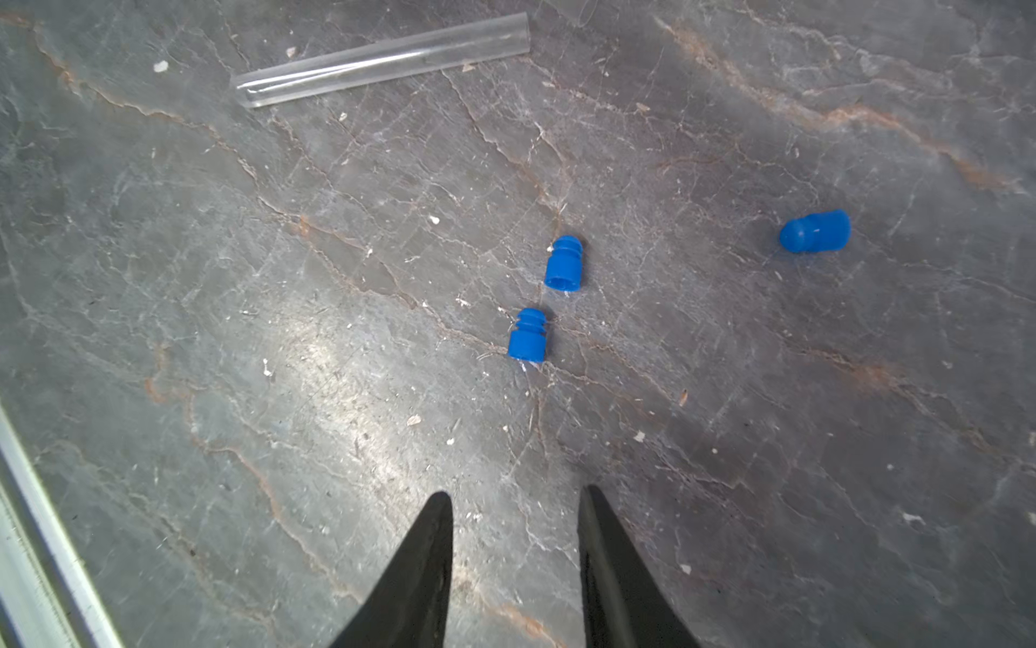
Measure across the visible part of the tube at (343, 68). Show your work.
True span ≈ 15.7 cm
Edges: (233, 91), (528, 31)
Apparent span = √((528 − 233)² + (91 − 31)²) = 301 px
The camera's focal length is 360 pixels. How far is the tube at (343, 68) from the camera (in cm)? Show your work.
Depth = focal length × true span / apparent span = 360 × 15.7 / 301 = 18.8 cm
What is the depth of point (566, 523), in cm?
15.7
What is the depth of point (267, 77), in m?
0.191
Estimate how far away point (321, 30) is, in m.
0.193
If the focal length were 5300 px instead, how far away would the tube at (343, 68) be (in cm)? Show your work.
Depth = focal length × true span / apparent span = 5300 × 15.7 / 301 = 276.4 cm
